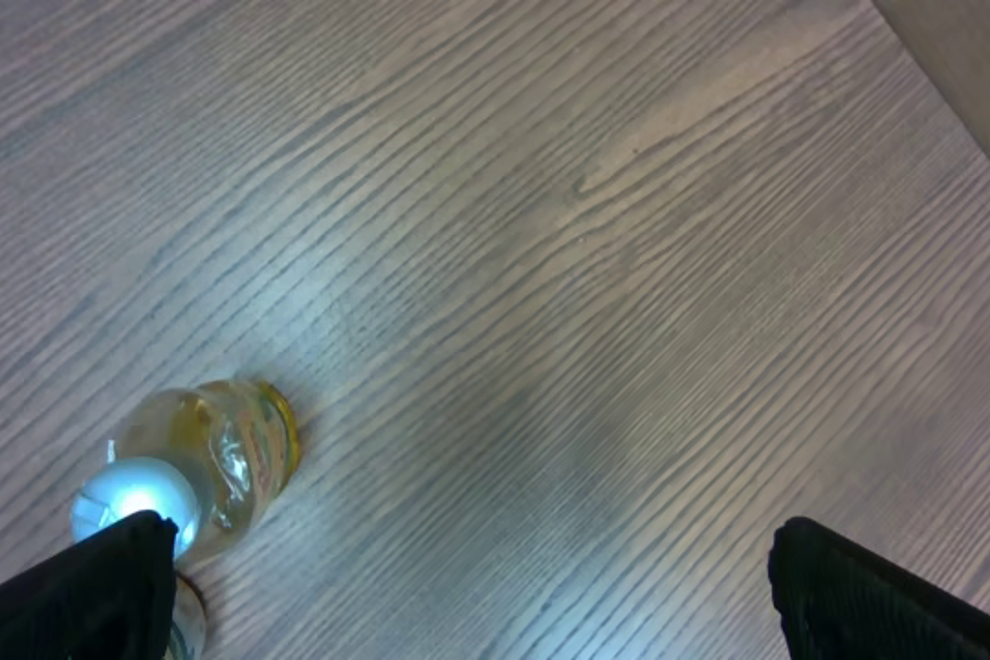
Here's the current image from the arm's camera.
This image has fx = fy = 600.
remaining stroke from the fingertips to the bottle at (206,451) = 8 centimeters
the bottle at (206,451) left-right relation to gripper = Left
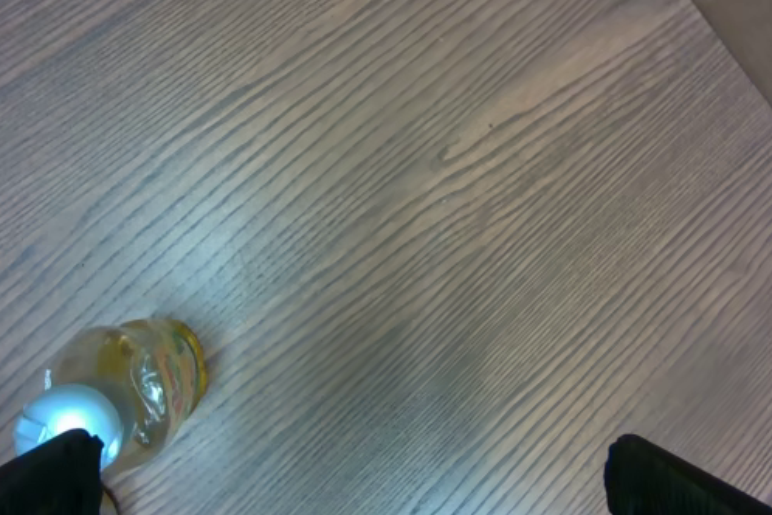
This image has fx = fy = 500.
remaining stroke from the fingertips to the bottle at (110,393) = 7 centimeters
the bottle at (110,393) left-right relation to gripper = Left
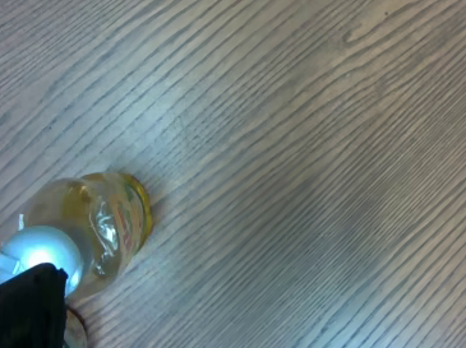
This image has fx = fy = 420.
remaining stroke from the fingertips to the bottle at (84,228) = 8 centimeters
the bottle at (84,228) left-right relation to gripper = Left
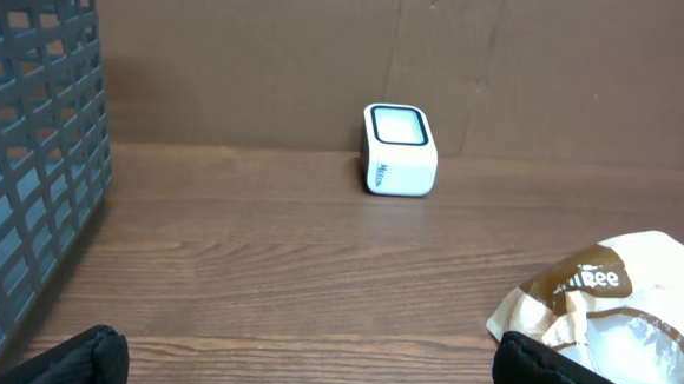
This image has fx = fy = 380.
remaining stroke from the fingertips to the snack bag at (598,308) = 14 centimeters
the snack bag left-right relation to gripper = Right
